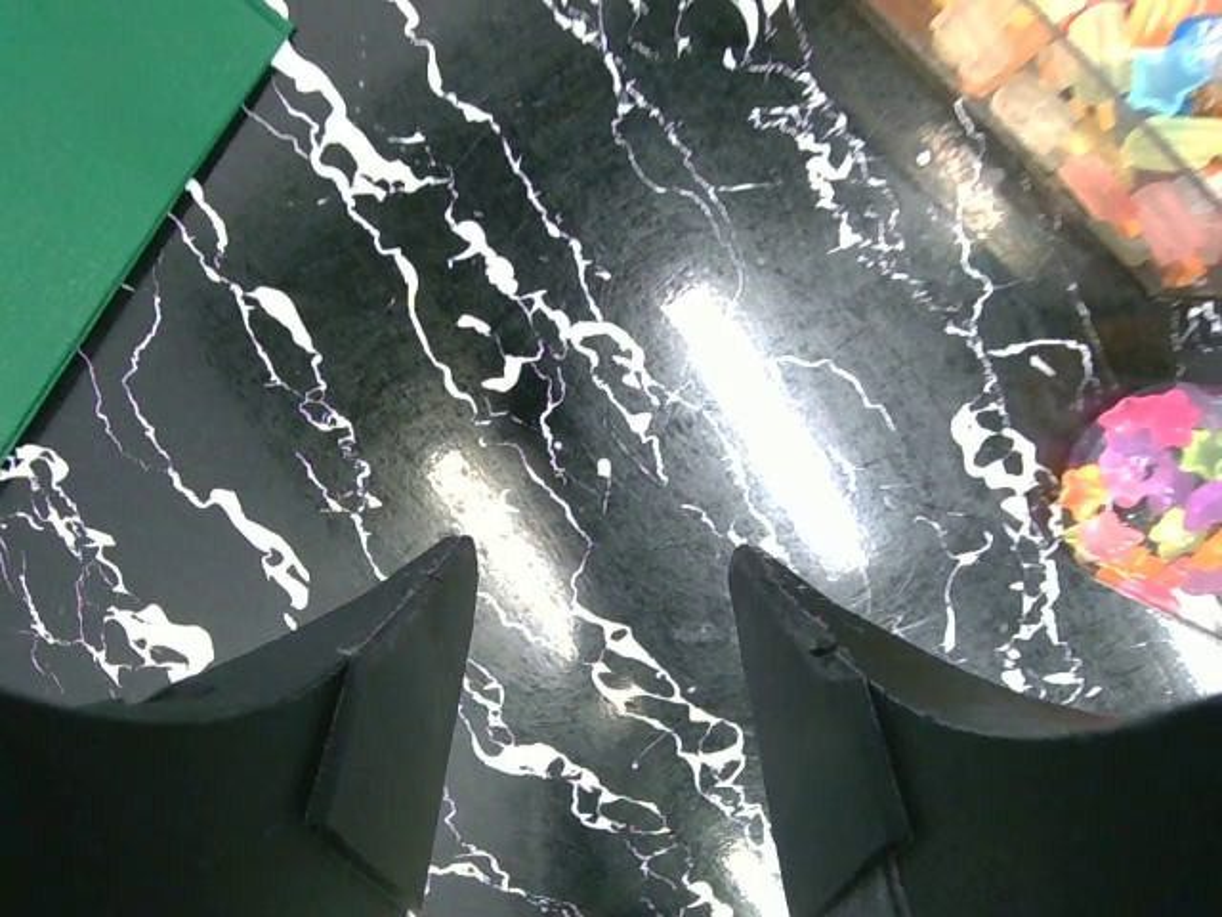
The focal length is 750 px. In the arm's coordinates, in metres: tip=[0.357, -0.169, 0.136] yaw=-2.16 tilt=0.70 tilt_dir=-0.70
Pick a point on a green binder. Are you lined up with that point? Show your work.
Green binder: pixel (121, 90)
Going straight down, the gripper lands at: (578, 460)
Gap right in the image ~ -0.144 m
Gap up in the image ~ 0.119 m
Image right, in the arm's axes = (cos(yaw), sin(yaw)) = (cos(-2.16), sin(-2.16)) = (-0.556, -0.831)
Image up, in the arm's axes = (-sin(yaw), cos(yaw)) = (0.831, -0.556)
Move = gap right * image right + gap up * image up = -0.144 * (-0.556, -0.831) + 0.119 * (0.831, -0.556) = (0.179, 0.053) m
Target = tip + move = (0.357, -0.169) + (0.179, 0.053) = (0.536, -0.116) m
Length of the move = sqrt(0.179**2 + 0.053**2) = 0.187 m
Lined up (within 0.02 m)? 0.187 >= 0.02, so no
